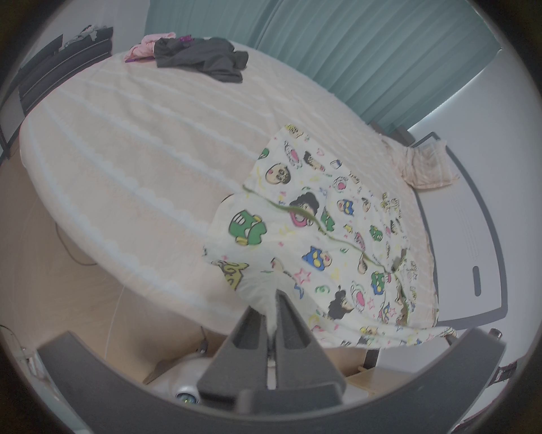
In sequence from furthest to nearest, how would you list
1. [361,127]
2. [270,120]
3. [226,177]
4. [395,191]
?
[361,127] > [395,191] > [270,120] > [226,177]

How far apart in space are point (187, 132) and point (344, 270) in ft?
1.140

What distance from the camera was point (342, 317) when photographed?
0.622 feet

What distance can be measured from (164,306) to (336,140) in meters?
0.581

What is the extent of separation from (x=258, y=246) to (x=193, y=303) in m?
0.101

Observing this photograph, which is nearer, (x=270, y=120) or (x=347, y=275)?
(x=347, y=275)

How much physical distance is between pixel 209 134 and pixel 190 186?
11.3 cm

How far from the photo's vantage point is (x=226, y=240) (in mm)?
168

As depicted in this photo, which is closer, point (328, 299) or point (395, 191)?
point (328, 299)

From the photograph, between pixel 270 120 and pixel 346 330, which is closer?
pixel 346 330

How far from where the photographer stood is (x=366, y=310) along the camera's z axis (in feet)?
0.708

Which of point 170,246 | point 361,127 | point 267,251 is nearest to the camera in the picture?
point 170,246

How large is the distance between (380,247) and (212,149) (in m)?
0.414

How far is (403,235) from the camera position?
0.396m

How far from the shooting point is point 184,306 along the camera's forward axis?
0.133 m

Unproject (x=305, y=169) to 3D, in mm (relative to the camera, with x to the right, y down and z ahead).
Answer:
(71, -96, 284)

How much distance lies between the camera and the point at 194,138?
20.5 centimetres

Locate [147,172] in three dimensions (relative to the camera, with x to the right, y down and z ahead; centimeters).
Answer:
(-16.2, -5.9, 15.3)

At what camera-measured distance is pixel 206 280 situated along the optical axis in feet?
0.474

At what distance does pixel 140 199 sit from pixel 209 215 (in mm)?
90

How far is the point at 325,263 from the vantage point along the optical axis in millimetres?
208

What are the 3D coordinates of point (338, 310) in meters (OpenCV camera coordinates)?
(0.106, 0.144, 0.191)

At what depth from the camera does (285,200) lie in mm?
219
